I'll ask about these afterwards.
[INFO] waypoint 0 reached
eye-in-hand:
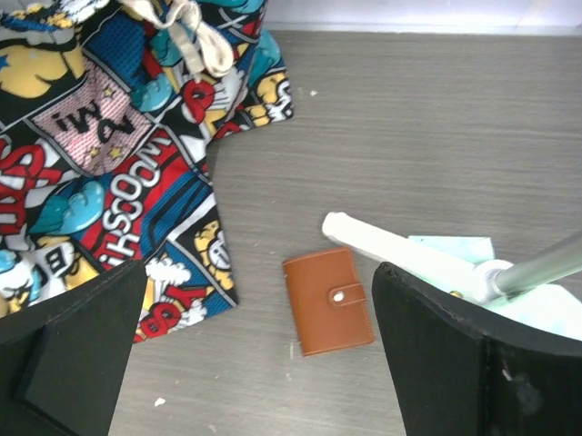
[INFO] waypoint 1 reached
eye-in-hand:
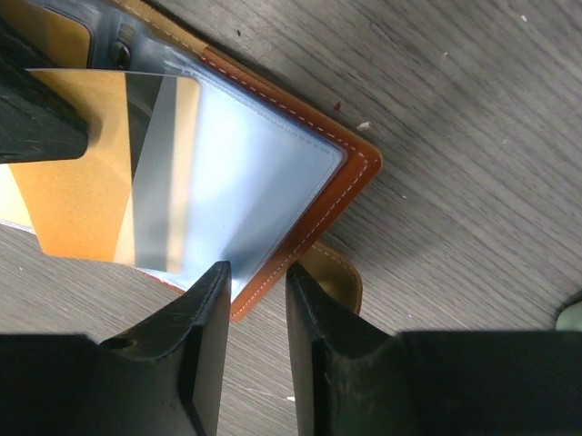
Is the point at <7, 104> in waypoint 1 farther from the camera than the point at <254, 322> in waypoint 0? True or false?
False
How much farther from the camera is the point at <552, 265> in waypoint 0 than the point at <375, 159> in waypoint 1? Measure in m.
0.187 m
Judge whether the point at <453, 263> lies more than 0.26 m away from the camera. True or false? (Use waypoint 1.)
False
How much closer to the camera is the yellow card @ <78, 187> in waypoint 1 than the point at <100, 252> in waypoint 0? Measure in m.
0.322 m
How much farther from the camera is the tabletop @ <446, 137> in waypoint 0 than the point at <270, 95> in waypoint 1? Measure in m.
0.388 m
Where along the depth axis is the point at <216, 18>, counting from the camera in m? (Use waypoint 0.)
0.351 m
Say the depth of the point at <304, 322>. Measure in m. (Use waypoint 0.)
0.415 m
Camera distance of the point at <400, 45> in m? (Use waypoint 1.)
0.097 m
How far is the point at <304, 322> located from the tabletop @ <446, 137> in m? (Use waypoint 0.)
0.285 m
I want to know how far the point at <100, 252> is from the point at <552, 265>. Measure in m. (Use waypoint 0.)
0.440 m
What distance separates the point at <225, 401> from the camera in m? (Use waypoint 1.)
0.231 m
